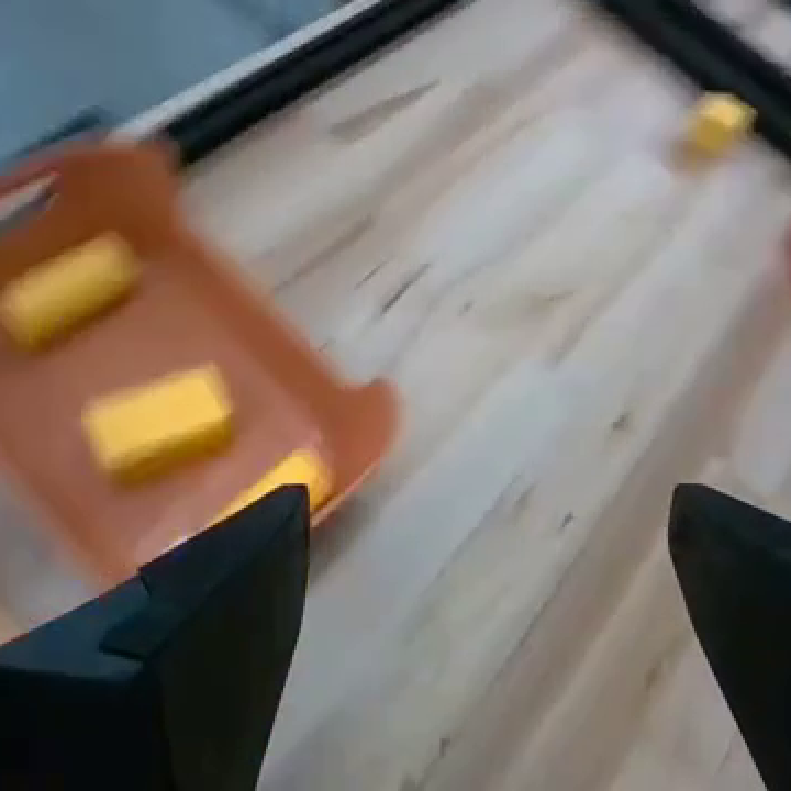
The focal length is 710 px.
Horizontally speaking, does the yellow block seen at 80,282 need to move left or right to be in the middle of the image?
Right

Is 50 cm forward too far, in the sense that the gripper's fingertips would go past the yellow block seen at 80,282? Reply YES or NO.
YES

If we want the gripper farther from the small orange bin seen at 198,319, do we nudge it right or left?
Right

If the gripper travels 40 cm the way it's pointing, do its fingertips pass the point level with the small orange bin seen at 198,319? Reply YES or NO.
YES

